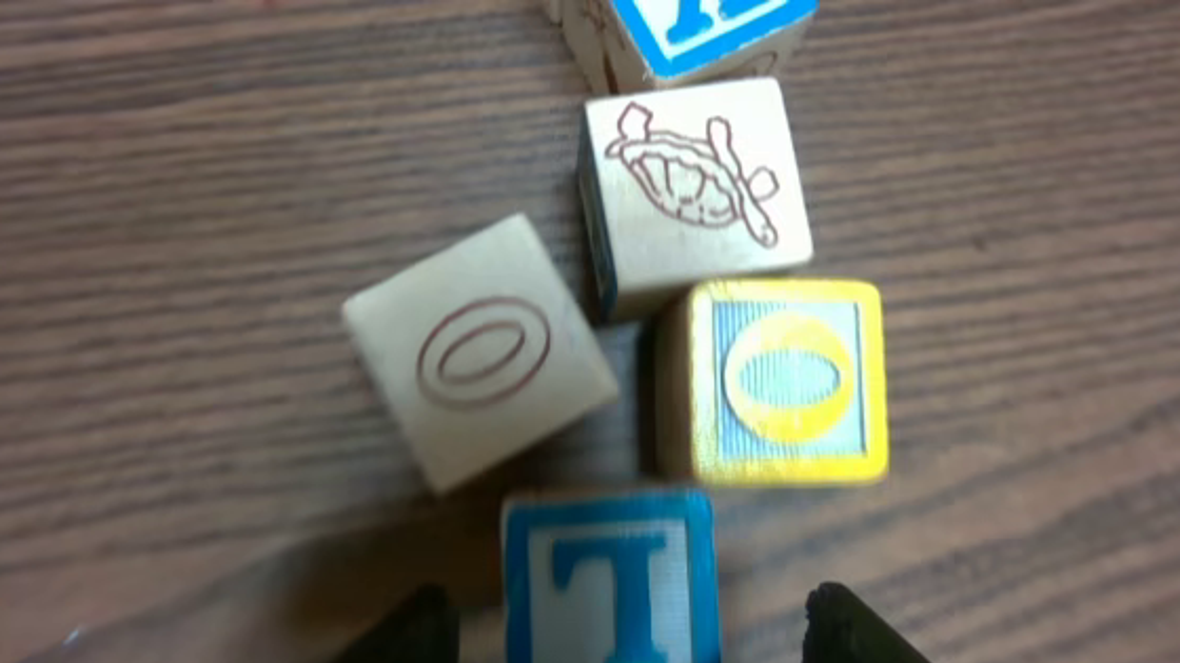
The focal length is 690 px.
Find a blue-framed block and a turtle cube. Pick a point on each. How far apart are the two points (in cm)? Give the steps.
Blue-framed block: at (723, 43), depth ≈ 10.3 cm
Turtle cube: at (690, 175), depth ≈ 10.0 cm
Offset across the image ≈ 2.2 cm
Depth offset = 10.3 − 10.0 = 0.3 cm
Distance = √(offset across the image² + depth offset²) = √(2.2² + 0.3²) = 2.2 cm
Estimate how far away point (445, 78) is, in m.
0.13
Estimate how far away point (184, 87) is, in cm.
12.4
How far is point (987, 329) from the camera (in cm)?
13.6
